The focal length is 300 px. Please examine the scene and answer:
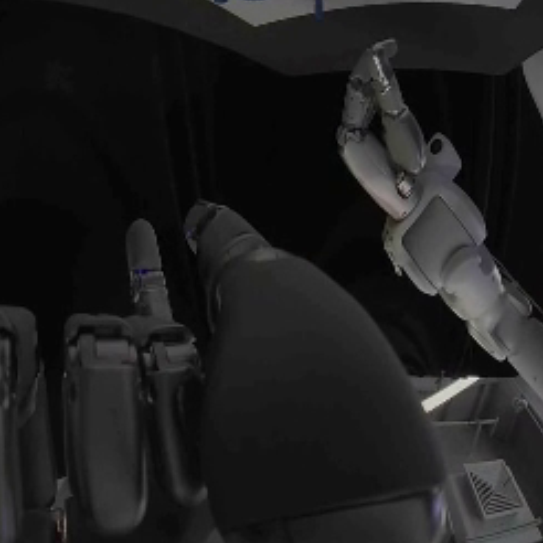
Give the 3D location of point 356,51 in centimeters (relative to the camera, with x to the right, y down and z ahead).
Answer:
(19.7, -38.0, 57.9)

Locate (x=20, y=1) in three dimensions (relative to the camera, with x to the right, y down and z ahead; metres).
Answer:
(-0.253, -0.242, 0.190)

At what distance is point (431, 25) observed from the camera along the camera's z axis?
39.4 cm

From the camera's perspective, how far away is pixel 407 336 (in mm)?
1249

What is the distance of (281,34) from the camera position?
48.2 cm

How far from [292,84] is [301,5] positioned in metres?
0.503

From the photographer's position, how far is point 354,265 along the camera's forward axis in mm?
1107

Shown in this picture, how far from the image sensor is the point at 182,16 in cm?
35.8

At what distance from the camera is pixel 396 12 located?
37.0cm

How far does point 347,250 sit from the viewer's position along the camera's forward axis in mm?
1082

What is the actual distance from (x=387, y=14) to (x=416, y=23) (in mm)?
60

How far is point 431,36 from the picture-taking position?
0.440 metres

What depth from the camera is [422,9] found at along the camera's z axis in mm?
347

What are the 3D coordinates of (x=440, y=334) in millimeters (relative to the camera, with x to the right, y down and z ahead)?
(771, 217, 1236)
